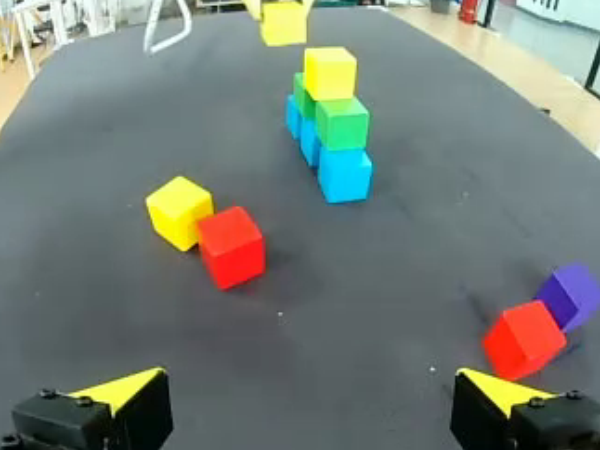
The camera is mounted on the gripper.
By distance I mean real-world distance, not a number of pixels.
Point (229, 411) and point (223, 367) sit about 2.4 centimeters from each other.
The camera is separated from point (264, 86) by 41.8 centimeters.
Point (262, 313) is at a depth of 20.8 centimeters.
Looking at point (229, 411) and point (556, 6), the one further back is point (556, 6).
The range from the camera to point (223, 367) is 18.4 centimeters.
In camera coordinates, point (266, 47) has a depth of 51.9 centimeters.
